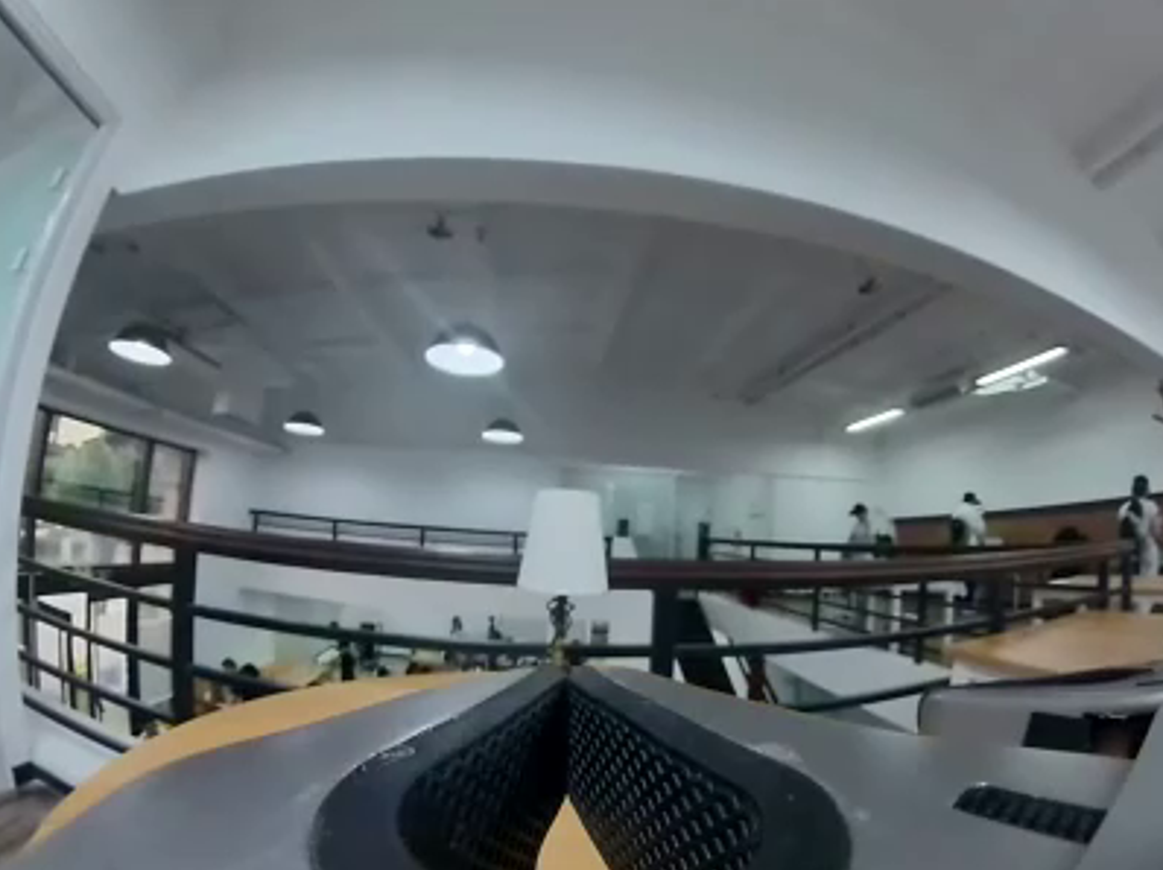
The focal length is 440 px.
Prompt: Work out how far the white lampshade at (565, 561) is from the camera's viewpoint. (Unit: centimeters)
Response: 69.8

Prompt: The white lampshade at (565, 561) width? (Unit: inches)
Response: 4.9

